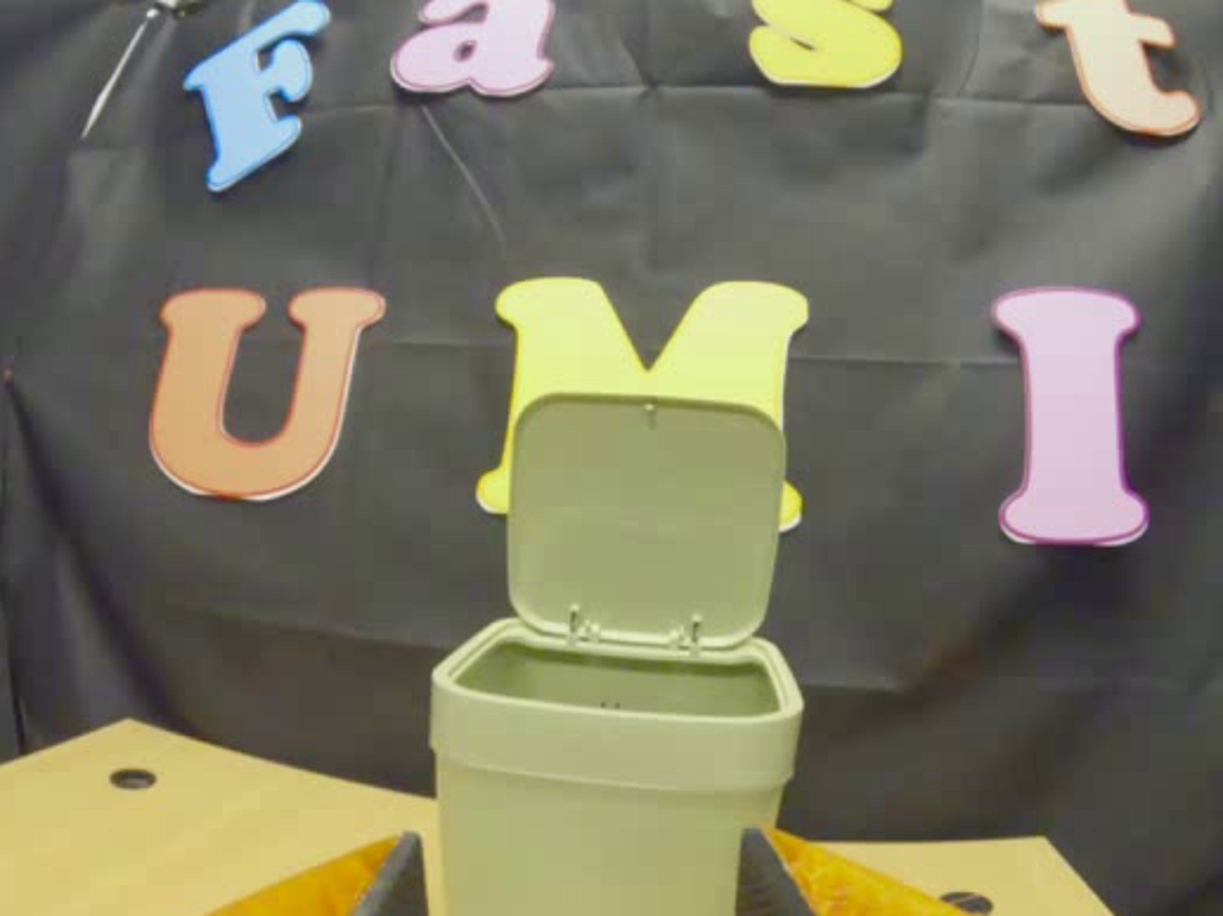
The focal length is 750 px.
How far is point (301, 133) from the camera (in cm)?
85.1
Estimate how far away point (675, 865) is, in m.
0.363
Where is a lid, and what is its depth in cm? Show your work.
Pixel: (649, 472)
Endpoints: (508, 511), (777, 529)
Apparent size = √((777 − 508)² + (529 − 511)²) = 270 px
Real size ≈ 19.2 cm
Distance from the camera = focal length × real size / apparent size = 750 × 19.2 / 270 = 53.3 cm
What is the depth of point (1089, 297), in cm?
62.9
